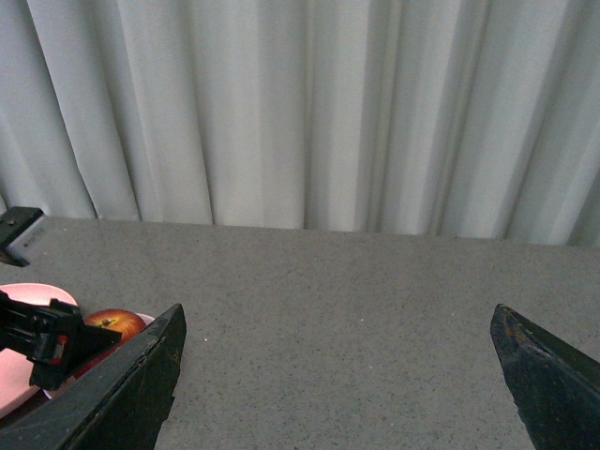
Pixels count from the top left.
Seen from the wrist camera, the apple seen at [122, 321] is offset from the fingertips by twenty centimetres left.
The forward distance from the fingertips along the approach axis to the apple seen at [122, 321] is twenty-two centimetres.
